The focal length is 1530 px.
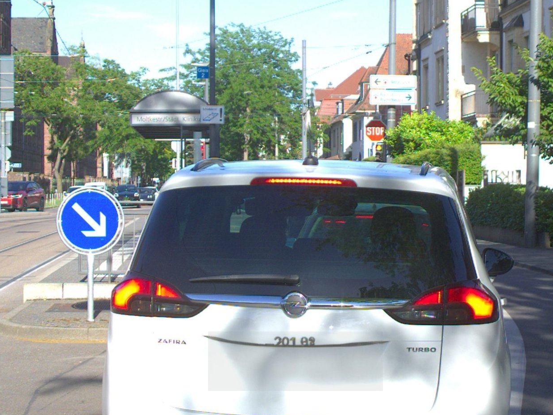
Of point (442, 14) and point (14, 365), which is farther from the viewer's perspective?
point (442, 14)

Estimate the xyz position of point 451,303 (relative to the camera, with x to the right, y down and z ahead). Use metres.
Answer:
(0.72, 0.39, 6.28)

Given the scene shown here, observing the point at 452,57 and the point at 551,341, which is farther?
the point at 452,57

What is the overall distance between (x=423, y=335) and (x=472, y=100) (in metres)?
61.4

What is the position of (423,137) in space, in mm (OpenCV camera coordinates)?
(5458, -2576, 56630)

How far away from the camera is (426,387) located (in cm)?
622

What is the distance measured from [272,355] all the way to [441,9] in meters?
68.8

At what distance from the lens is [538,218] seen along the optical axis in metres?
35.9

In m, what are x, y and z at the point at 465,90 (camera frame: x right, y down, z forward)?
(8.27, -5.07, 66.86)

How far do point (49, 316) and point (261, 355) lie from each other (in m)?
9.62

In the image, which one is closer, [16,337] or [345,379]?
[345,379]

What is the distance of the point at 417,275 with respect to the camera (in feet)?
20.8

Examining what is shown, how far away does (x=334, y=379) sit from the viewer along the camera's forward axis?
6244 millimetres

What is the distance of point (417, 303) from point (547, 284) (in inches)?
706

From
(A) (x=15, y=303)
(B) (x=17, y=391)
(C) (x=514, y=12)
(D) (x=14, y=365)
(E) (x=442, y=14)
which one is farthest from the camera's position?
(E) (x=442, y=14)

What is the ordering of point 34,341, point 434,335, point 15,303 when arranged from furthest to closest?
point 15,303, point 34,341, point 434,335

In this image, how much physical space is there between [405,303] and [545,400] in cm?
533

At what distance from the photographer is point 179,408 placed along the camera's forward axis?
6361mm

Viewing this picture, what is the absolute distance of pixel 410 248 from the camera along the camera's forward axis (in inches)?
249

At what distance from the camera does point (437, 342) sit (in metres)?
6.21

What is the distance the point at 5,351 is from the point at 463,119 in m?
47.2

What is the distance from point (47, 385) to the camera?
11.5 m

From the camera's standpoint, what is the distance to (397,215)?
6427 millimetres
